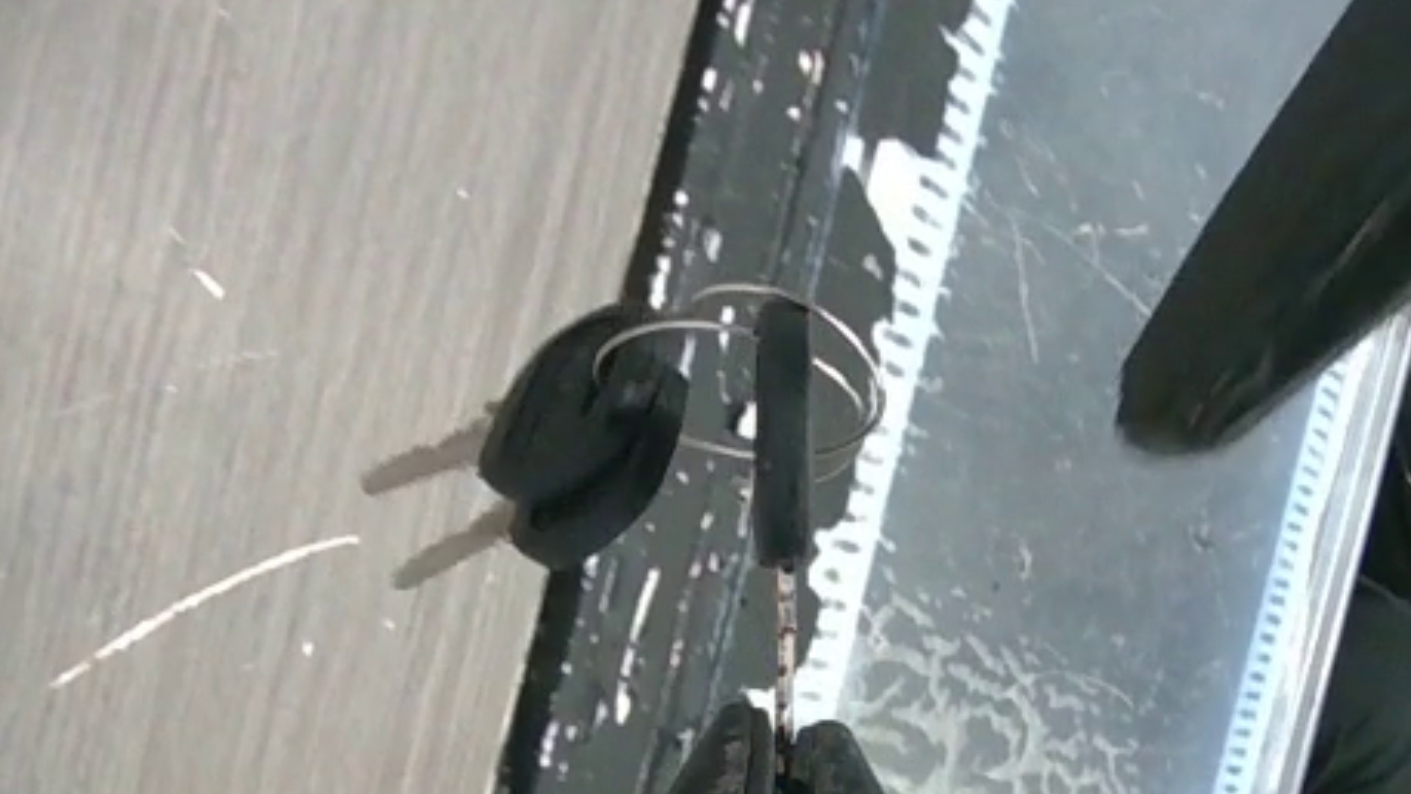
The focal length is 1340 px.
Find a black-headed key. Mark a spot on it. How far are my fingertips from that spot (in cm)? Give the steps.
Where the fingertips would meet: at (767, 746), depth ≈ 14.9 cm
Black-headed key: at (566, 446), depth ≈ 15.5 cm
Ahead = object depth - fingertip depth = 15.5 - 14.9 = 0.6 cm
Right of the fingertips ≈ -2.3 cm
Down from the fingertips ≈ -3.4 cm
Distance = sqrt(ahead^2 + right^2 + down^2) = sqrt(0.6^2 + (-2.3)^2 + (-3.4)^2) = 4.1 cm
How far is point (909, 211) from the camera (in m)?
0.469
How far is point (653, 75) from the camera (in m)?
0.385
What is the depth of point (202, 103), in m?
0.298
